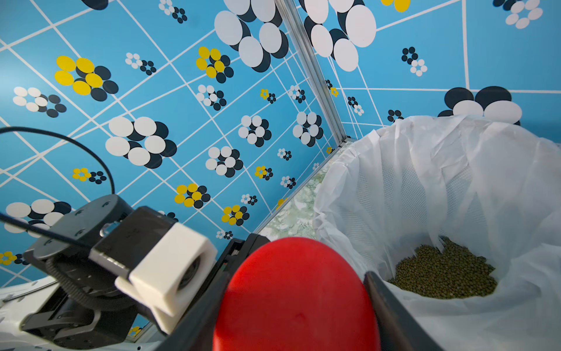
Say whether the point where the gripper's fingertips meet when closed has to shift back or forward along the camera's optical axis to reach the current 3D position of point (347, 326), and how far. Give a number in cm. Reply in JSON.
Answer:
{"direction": "back", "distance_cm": 2.3}

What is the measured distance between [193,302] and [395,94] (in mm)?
629

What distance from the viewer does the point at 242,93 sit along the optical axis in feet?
2.010

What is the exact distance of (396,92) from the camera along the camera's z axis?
54.4 cm

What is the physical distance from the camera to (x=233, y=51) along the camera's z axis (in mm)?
568

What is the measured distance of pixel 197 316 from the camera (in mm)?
71

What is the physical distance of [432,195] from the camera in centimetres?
33.1

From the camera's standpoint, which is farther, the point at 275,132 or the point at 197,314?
the point at 275,132

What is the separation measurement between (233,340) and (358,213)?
0.988 ft

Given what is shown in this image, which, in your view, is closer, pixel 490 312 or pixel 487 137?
pixel 490 312

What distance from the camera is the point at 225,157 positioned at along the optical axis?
2.102ft

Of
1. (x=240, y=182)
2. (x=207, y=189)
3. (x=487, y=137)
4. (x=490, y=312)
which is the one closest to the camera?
(x=490, y=312)

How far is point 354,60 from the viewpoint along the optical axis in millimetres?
574

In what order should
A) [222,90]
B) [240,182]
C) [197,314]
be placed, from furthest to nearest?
[240,182]
[222,90]
[197,314]

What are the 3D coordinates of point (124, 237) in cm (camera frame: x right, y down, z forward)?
(-8.2, 3.0, 9.5)

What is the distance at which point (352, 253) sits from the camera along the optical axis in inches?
8.45

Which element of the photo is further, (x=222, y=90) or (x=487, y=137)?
(x=222, y=90)

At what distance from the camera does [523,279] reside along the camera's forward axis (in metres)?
0.134

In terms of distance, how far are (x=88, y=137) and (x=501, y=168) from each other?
76.1cm

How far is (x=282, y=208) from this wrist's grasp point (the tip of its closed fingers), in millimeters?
643

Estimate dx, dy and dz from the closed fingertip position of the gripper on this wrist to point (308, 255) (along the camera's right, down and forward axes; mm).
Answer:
(7, -17, -10)

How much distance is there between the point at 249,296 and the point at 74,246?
14.6 cm

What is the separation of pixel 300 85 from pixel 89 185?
66.7 centimetres

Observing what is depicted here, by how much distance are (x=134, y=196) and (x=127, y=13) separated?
412 millimetres

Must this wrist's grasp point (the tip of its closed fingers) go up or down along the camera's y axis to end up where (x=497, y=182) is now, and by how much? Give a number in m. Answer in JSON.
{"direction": "up", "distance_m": 0.039}

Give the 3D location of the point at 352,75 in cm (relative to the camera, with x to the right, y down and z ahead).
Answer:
(19.0, -28.1, 61.1)

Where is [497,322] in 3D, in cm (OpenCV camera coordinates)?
(14.8, 10.2, 14.0)
